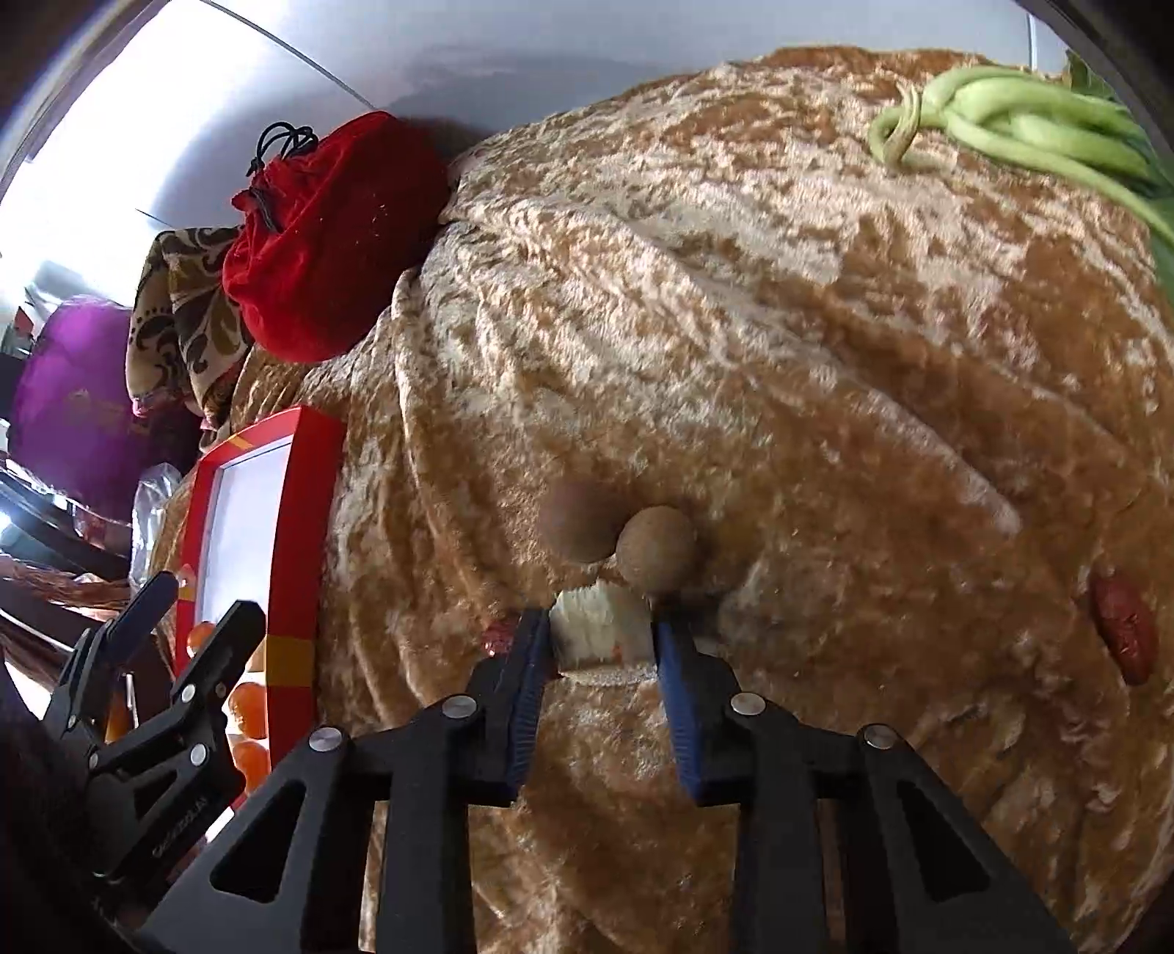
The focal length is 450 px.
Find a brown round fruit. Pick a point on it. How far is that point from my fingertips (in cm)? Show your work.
Where the fingertips would meet: at (601, 628), depth ≈ 12.9 cm
Brown round fruit: at (658, 541), depth ≈ 10.5 cm
Forward = object depth - fingertip depth = 10.5 - 12.9 = -2.4 cm
Right of the fingertips ≈ 1.3 cm
Down from the fingertips ≈ -2.8 cm
Total distance = sqrt(forward^2 + right^2 + down^2) = sqrt((-2.4)^2 + 1.3^2 + (-2.8)^2) = 3.9 cm
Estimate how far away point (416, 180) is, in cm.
18.5
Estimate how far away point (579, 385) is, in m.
0.140
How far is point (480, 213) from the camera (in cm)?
16.9
